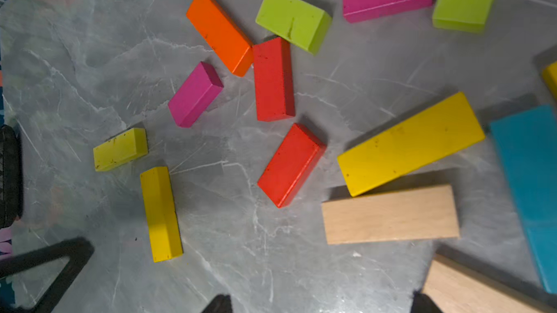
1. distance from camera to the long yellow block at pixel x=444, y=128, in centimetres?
16.9
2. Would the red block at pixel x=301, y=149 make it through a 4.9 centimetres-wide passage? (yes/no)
yes
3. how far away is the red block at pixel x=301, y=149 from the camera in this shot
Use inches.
8.5
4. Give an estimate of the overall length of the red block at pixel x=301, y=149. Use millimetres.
61
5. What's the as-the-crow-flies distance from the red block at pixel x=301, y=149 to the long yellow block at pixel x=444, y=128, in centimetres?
10.0
